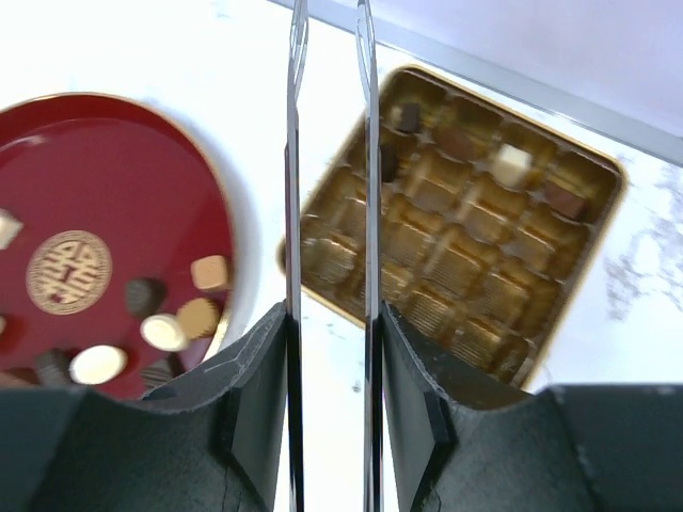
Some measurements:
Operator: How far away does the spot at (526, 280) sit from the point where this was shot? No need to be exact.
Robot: about 30 cm
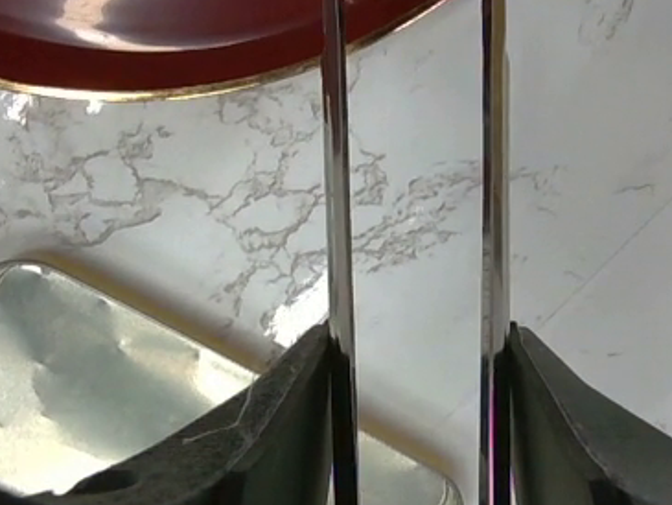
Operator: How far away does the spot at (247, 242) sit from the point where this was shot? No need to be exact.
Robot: about 24 cm
